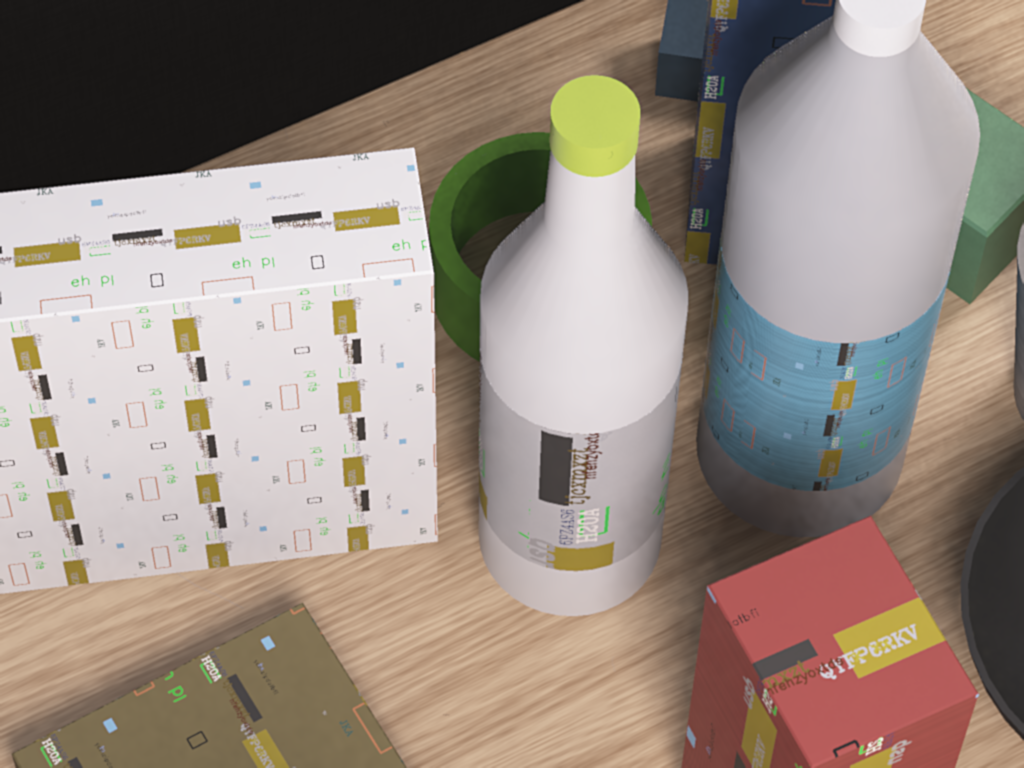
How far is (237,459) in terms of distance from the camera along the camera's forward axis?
125.6 cm

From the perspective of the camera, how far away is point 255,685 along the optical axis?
127.2 centimetres

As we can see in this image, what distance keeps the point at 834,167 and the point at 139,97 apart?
2.749 feet

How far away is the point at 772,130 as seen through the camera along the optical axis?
114.4 cm

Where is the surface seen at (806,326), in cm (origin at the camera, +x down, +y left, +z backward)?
(-2.1, -11.0, -120.3)

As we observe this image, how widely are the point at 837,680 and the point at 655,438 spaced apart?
0.501 ft

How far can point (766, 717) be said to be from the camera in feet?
3.667

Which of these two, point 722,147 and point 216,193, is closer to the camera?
point 216,193

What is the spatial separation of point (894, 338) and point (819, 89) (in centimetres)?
13.1

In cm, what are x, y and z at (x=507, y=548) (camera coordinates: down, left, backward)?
(6.6, 0.2, -129.4)

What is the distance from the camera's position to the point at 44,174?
1.909 metres

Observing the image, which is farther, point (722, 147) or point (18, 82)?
point (18, 82)

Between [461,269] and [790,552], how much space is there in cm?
27.1

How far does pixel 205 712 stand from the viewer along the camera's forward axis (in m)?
1.266

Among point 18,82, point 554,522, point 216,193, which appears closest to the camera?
point 216,193

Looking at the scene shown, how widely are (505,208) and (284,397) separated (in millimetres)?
227

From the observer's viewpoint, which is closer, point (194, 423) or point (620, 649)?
point (194, 423)

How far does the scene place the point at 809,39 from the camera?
113.4 centimetres

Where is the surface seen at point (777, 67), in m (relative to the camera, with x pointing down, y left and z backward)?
(-0.113, -0.094, -1.150)

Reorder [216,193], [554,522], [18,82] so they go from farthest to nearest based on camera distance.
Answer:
[18,82]
[554,522]
[216,193]

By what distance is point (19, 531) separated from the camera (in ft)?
4.202

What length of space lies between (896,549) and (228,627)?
0.278 metres

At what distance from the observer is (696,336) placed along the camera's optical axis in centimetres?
139.2
